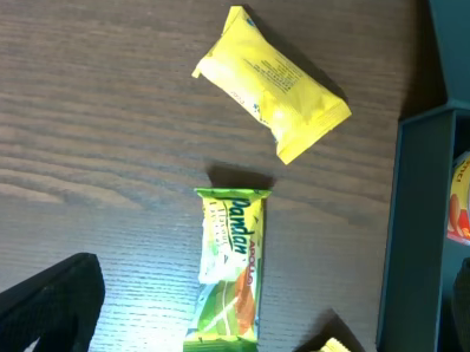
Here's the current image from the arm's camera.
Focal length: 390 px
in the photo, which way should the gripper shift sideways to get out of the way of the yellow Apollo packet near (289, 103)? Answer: Left.
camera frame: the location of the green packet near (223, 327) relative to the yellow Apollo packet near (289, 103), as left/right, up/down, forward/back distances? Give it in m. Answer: Left 0.047 m, then down 0.159 m, then back 0.005 m.
